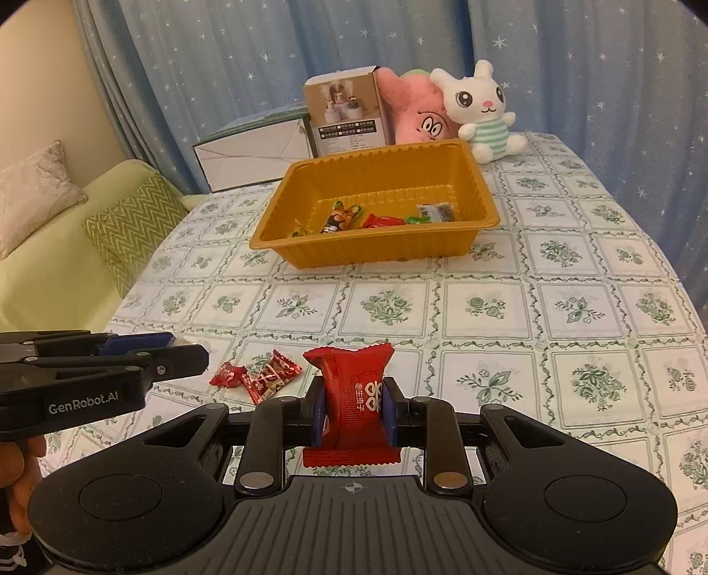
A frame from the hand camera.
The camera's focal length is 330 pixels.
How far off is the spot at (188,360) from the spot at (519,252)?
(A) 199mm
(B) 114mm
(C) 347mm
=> C
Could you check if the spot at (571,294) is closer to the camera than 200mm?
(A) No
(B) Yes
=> A
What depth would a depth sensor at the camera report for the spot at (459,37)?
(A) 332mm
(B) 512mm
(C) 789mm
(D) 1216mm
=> B
